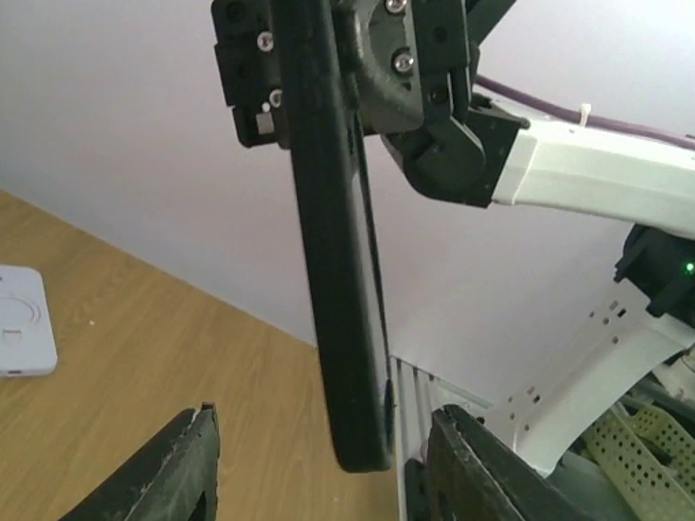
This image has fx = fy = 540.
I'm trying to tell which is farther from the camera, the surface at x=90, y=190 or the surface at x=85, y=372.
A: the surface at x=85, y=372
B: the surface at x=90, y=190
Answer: B: the surface at x=90, y=190
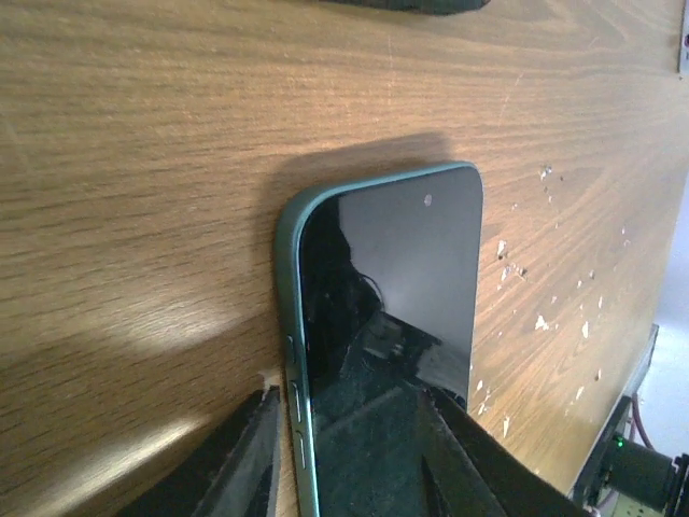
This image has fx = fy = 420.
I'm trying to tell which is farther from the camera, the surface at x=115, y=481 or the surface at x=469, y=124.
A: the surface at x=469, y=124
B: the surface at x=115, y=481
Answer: A: the surface at x=469, y=124
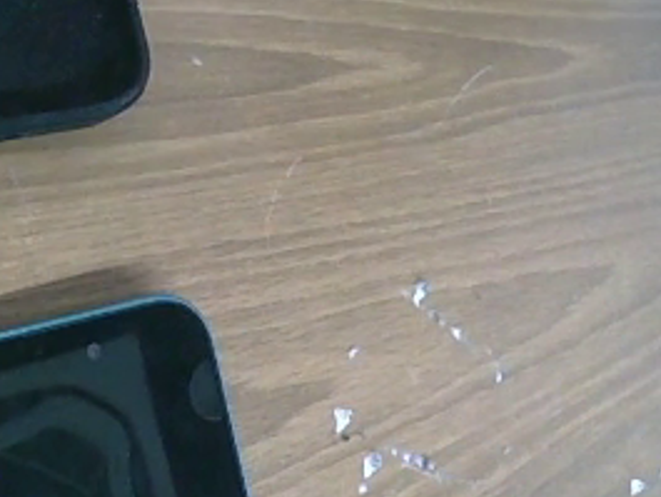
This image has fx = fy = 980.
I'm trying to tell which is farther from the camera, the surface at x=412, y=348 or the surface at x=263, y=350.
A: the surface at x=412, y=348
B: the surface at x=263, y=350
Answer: A: the surface at x=412, y=348
